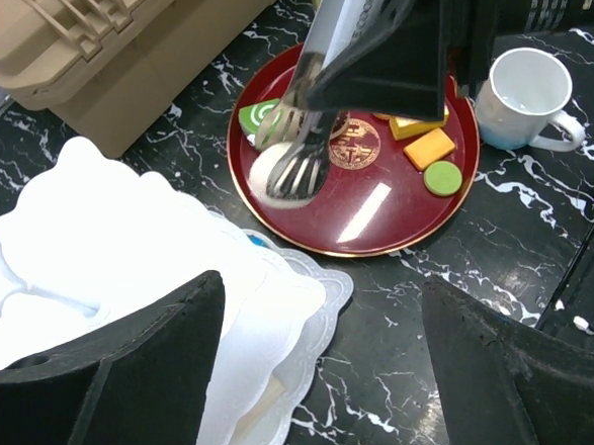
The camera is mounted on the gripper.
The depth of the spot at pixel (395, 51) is 0.211 meters.
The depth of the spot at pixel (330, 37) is 0.263 meters.
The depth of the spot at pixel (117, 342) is 0.088 meters.
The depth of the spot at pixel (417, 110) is 0.237 meters.
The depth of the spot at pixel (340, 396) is 0.455 meters.
